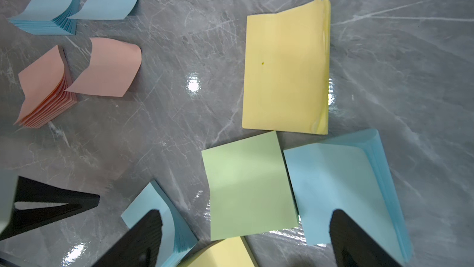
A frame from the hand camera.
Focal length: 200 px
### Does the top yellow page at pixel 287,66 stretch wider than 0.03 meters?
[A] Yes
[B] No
[A] Yes

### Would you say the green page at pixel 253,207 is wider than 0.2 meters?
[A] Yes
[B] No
[B] No

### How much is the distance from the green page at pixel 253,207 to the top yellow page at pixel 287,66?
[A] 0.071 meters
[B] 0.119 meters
[B] 0.119 meters

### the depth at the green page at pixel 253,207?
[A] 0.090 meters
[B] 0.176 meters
[B] 0.176 meters

